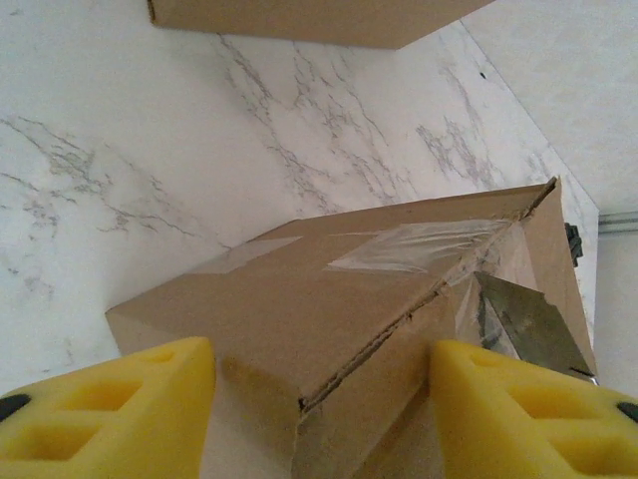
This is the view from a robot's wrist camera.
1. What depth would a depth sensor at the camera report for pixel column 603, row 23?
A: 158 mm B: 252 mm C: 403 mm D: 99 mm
C: 403 mm
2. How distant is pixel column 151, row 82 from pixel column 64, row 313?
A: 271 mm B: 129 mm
B: 129 mm
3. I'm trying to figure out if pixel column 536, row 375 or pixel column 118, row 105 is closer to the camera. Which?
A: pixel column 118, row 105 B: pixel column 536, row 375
B: pixel column 536, row 375
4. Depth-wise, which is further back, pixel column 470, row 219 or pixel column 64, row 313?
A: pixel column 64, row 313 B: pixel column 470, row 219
A: pixel column 64, row 313
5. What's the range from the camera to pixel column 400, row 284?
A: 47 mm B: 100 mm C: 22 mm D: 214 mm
B: 100 mm
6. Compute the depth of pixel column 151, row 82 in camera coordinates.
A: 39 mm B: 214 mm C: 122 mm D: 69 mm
B: 214 mm
